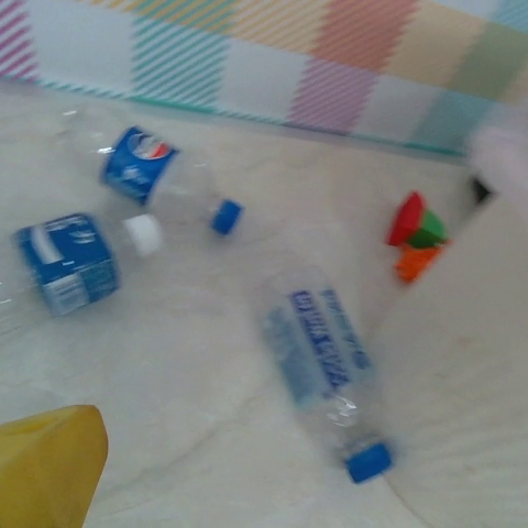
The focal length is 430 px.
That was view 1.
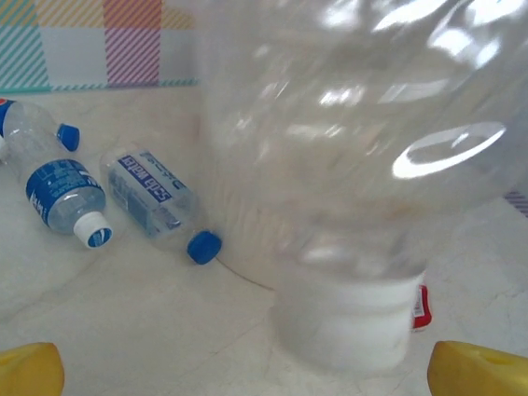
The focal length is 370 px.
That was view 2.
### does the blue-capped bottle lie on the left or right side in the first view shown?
left

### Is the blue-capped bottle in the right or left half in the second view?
left

